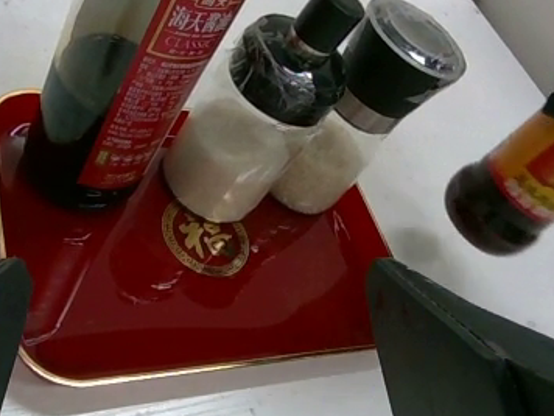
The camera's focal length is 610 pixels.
In this image, the depth of the spot at pixel (212, 324) is roughly 31.5 cm.
From where the picture was taken, the spot at pixel (97, 169) is about 28.1 cm away.
The spot at pixel (340, 402) lies at roughly 33.3 cm from the camera.
A straight line from the spot at pixel (277, 264) to the spot at pixel (97, 169) would be 12.9 cm long.
From the spot at pixel (39, 265) to the spot at pixel (39, 398) it is 6.4 cm.
